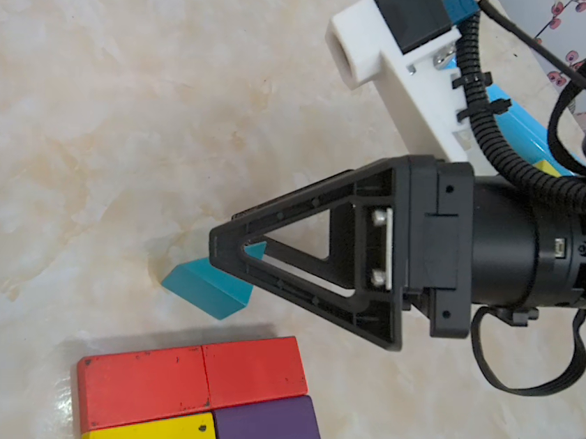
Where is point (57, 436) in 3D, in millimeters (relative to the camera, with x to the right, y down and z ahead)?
(-103, 89, 189)

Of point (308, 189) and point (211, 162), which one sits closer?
point (308, 189)

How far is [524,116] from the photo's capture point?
20.65 inches

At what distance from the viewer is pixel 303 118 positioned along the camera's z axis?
1.240 ft

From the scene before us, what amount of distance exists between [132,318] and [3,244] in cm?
7.3

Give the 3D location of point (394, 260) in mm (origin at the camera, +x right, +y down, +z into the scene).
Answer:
(33, 13, 174)

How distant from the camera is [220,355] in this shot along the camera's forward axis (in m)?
0.24

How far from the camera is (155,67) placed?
1.011ft

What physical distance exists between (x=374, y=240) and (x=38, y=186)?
6.67 inches

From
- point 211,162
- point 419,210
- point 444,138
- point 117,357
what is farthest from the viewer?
point 211,162

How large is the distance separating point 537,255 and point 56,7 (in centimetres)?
29.1

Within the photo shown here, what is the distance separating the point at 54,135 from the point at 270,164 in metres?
0.15

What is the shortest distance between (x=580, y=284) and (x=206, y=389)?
16.3cm

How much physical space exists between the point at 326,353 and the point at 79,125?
197 millimetres

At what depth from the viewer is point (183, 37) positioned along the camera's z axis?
337 millimetres

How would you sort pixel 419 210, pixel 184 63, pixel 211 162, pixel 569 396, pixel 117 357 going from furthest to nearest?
pixel 569 396 → pixel 184 63 → pixel 211 162 → pixel 117 357 → pixel 419 210

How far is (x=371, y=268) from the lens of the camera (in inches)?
7.27

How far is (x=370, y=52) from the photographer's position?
0.22 m

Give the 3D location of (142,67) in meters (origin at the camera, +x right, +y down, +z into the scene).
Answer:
(-0.102, -0.096, 0.302)

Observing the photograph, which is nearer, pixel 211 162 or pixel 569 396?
pixel 211 162

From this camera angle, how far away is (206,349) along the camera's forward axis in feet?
0.77

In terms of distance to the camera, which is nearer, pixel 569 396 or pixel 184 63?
pixel 184 63

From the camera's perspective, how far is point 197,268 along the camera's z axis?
0.23 metres
